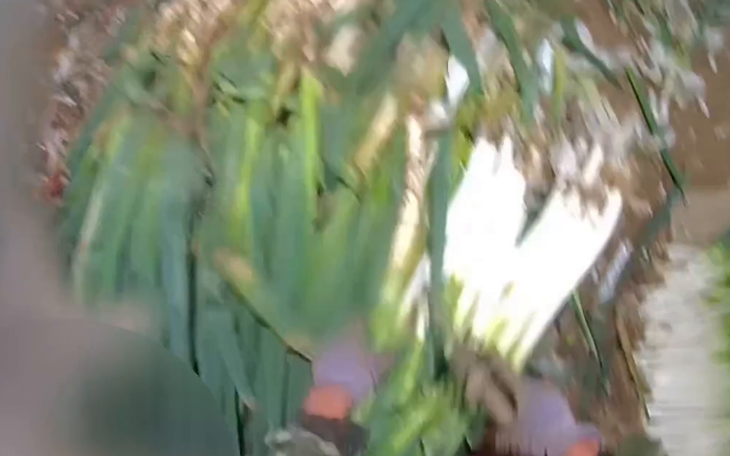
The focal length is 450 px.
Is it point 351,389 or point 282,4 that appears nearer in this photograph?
point 351,389

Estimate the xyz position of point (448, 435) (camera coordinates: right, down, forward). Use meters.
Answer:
(0.111, 0.278, 0.541)

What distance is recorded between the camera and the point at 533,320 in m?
0.639

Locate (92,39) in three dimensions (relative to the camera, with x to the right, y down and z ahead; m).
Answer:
(-0.958, -0.652, 1.248)

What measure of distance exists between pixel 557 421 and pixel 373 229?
364 millimetres

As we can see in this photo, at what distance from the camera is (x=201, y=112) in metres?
0.539

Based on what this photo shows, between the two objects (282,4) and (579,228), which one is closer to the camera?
(282,4)

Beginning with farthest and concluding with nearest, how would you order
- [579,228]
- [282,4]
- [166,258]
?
[579,228]
[282,4]
[166,258]

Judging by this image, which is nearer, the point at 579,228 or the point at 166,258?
the point at 166,258

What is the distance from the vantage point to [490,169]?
690 mm

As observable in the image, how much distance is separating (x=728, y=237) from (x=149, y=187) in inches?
64.08

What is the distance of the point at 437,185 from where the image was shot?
0.661 meters

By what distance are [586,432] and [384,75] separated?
586 mm

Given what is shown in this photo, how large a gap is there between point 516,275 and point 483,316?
98 mm

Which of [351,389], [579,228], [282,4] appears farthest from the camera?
[579,228]

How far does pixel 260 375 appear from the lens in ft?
1.938

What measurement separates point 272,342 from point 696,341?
1214 mm

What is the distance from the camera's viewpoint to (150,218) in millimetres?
521

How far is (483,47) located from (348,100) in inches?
10.07

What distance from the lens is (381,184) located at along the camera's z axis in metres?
0.655

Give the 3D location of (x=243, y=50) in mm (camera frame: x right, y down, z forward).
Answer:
(-177, -256, 594)

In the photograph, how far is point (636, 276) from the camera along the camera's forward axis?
3.864 ft

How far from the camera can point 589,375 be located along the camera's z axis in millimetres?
1140
